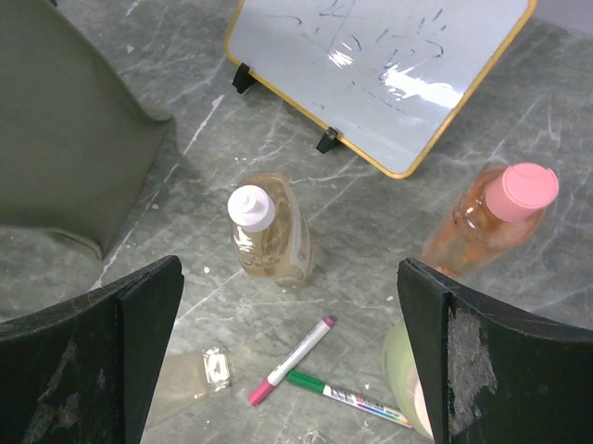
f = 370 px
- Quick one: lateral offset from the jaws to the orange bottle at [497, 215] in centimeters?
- 12.8 cm right
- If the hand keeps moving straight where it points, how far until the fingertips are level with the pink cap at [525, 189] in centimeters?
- 6.5 cm
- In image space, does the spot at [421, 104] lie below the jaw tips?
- No
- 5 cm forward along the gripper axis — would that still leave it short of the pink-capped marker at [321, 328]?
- Yes
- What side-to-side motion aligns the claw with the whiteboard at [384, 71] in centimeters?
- 8.9 cm right
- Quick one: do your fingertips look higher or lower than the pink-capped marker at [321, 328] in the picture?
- Higher
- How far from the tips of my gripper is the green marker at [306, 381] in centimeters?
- 27.6 cm
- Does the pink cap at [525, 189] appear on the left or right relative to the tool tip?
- Right
